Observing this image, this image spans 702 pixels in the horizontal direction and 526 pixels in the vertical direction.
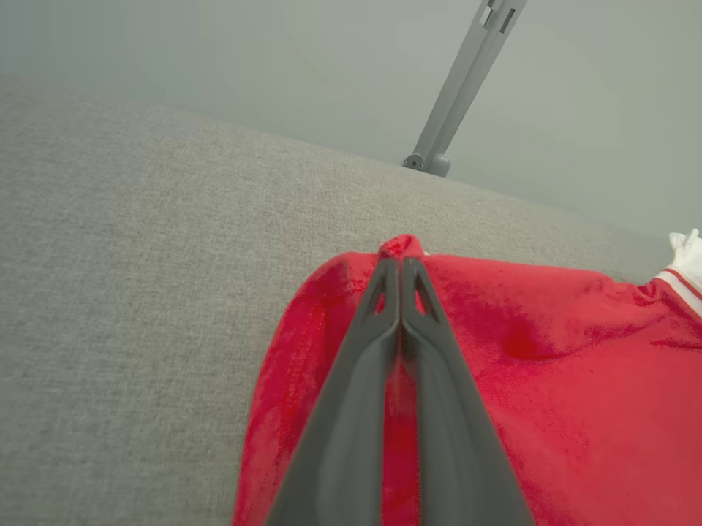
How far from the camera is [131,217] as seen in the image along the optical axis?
195 millimetres

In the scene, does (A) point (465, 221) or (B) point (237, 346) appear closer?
(B) point (237, 346)

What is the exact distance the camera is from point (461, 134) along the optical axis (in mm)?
630

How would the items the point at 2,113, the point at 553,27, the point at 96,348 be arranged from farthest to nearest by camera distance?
the point at 553,27
the point at 2,113
the point at 96,348

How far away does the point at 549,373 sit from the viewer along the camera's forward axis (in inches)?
7.73

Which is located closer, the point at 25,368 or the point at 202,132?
the point at 25,368

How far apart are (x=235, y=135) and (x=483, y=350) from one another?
23.9cm

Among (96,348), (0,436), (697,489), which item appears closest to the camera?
(0,436)

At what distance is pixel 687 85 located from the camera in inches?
21.97

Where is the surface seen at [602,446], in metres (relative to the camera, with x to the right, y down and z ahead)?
(0.132, 0.097, 0.174)

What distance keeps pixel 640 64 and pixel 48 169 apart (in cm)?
78.9

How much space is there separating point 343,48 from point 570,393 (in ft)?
1.70

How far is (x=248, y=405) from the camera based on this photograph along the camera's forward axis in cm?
14.7

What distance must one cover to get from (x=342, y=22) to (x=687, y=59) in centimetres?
59.2

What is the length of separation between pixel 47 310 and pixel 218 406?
3.14 inches

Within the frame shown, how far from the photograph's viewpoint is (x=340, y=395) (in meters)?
0.07

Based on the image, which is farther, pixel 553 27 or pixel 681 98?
pixel 681 98

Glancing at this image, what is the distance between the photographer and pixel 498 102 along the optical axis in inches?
23.07

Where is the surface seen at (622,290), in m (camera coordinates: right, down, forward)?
(0.192, 0.020, 0.232)

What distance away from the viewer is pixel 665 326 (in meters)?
0.24

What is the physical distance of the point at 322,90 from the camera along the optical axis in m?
0.55

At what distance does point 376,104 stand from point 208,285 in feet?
1.60

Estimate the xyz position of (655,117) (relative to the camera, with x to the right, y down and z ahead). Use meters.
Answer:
(0.584, -0.280, 0.605)
